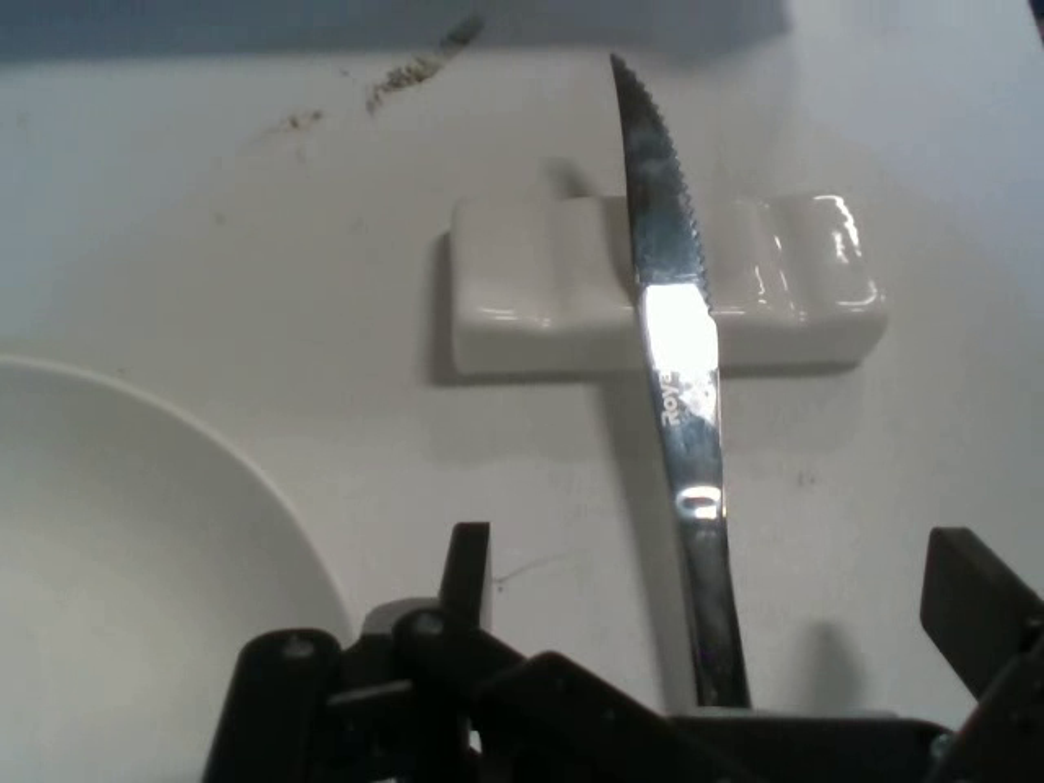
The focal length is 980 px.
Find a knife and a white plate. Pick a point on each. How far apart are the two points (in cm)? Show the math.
Knife: at (679, 330), depth ≈ 22.6 cm
White plate: at (150, 553), depth ≈ 20.3 cm
Difference in the image plane ≈ 12.1 cm
Depth difference = 22.6 − 20.3 = 2.3 cm
Straight-line distance = √(difference in the image plane² + depth difference²) = √(12.1² + 2.3²) = 12.3 cm
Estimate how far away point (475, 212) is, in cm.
23.7
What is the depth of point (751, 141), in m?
0.28
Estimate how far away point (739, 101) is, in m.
0.28
